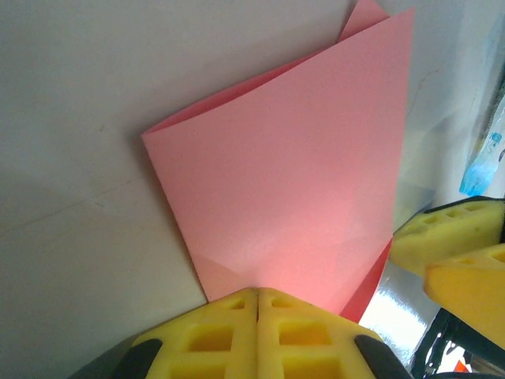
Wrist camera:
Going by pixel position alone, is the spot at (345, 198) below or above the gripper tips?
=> above
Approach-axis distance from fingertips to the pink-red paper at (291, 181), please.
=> 0.012 metres
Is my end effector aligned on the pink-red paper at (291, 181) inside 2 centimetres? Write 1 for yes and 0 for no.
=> 0
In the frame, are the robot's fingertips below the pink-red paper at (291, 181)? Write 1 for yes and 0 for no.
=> 1
